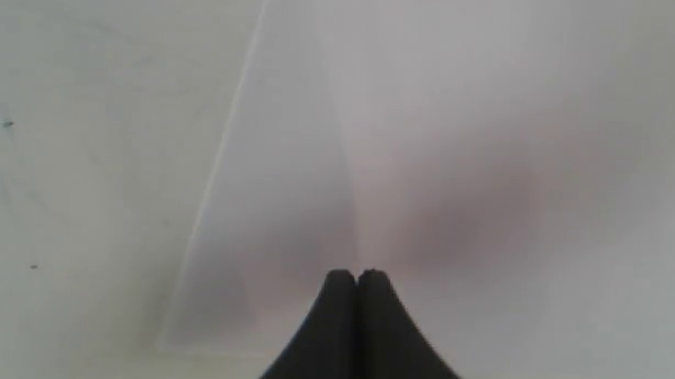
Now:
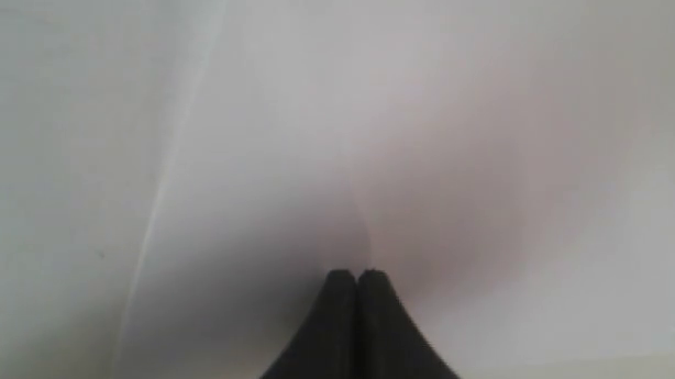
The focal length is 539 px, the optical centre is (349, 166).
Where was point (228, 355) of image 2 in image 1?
[264, 325]
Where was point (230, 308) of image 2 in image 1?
[267, 282]
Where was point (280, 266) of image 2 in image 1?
[313, 250]
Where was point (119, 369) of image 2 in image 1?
[172, 323]
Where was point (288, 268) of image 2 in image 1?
[320, 253]
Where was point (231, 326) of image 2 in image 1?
[268, 299]
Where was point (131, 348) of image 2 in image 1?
[183, 306]
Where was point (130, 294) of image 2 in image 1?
[184, 259]
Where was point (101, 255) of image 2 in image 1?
[164, 223]
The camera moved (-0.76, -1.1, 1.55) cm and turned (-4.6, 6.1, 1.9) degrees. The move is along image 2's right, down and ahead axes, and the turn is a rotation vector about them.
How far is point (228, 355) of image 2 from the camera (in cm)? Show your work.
Same point in image 1: (264, 325)
Lens distortion: small
With the camera's turn undone = (264, 325) rotated by (4.6, -6.1, -1.9) degrees = (211, 286)
Parallax in y = 286 - 355 = -69 px
Pixels from centre = 286 - 166 = 120 px
Depth = (focal length · move down - pixels from centre · move ahead) / parallax = (539 · (-1.1) - 120 · 1.55) / (-69) = (-592.9 - 186) / (-69) = -778.9 / (-69) = 11.3 cm
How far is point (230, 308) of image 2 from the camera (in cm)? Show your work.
Same point in image 1: (267, 282)
Lens distortion: small
With the camera's turn undone = (267, 282) rotated by (4.6, -6.1, -1.9) degrees = (212, 243)
Parallax in y = 243 - 308 = -65 px
Pixels from centre = 243 - 166 = 77 px
Depth = (focal length · move down - pixels from centre · move ahead) / parallax = (539 · (-1.1) - 77 · 1.55) / (-65) = (-592.9 - 119.35) / (-65) = -712.25 / (-65) = 11.0 cm
